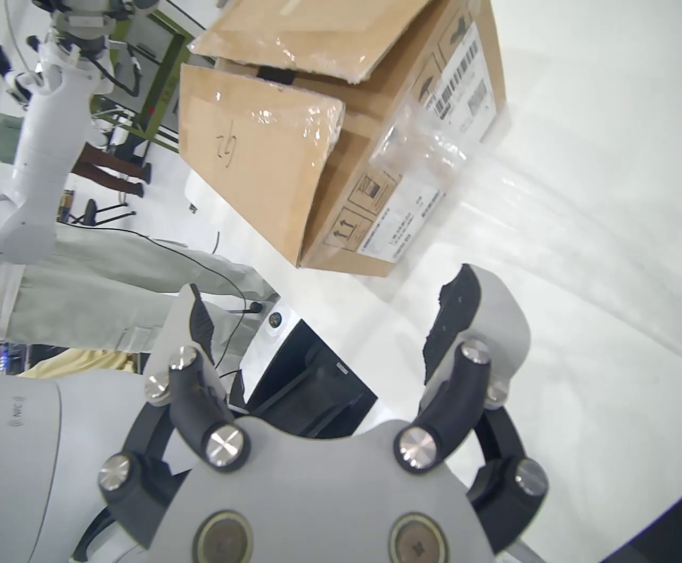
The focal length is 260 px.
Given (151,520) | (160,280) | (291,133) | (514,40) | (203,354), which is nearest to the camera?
(151,520)

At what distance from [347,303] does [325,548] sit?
32.5cm

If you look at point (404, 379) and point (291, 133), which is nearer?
point (291, 133)

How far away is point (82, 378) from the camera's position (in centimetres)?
31.3

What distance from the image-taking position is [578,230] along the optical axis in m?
0.216

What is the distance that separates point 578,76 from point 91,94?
0.650 meters

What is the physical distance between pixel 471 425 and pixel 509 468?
1.4 cm

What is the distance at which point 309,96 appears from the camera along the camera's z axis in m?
0.160

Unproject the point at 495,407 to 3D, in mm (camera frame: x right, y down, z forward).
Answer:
(50, 42, 75)

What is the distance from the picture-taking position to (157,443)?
6.8 cm

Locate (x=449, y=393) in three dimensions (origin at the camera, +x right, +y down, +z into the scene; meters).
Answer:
(0.033, 0.034, 0.069)

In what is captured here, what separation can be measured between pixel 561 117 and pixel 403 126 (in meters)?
0.188

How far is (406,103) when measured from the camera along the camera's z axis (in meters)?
0.164

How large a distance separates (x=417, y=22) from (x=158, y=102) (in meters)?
1.807

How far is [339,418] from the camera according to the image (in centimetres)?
67.4

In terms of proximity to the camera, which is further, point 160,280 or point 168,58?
point 168,58

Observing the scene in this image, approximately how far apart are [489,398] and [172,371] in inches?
3.79

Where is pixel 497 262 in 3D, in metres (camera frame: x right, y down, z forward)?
(0.170, -0.009, 0.256)

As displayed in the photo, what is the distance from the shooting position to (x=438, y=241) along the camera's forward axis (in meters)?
0.296

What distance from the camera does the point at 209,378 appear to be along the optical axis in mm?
77

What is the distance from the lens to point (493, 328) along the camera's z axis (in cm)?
7.8

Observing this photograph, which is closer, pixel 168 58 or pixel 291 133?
pixel 291 133

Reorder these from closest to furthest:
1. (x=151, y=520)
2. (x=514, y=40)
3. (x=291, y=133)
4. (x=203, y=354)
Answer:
(x=151, y=520) → (x=203, y=354) → (x=291, y=133) → (x=514, y=40)
